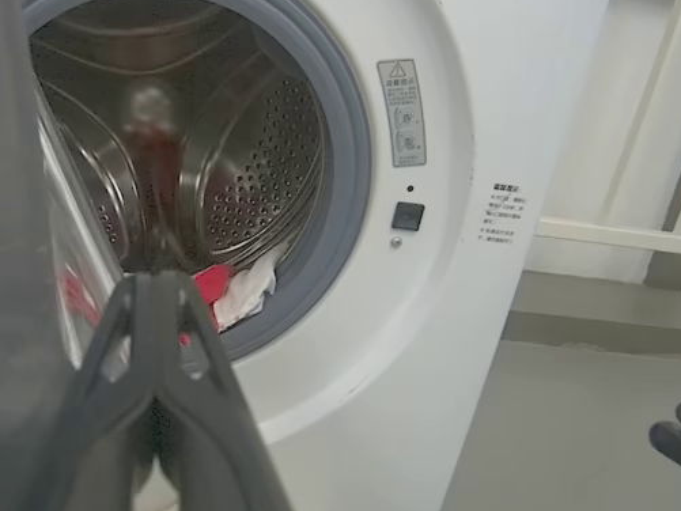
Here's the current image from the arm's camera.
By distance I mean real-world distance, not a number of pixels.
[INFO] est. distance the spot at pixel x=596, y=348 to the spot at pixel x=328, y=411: 40 in
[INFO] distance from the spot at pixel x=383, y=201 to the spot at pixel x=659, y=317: 48 in
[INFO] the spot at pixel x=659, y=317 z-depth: 61 in
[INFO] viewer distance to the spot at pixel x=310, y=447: 22 in
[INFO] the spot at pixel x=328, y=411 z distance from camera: 22 in
